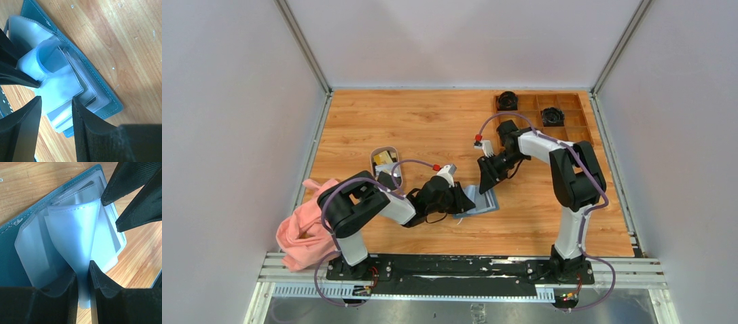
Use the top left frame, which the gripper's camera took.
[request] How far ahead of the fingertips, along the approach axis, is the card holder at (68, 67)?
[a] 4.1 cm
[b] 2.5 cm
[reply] b
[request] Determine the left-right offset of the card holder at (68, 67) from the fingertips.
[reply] right: 1.3 cm
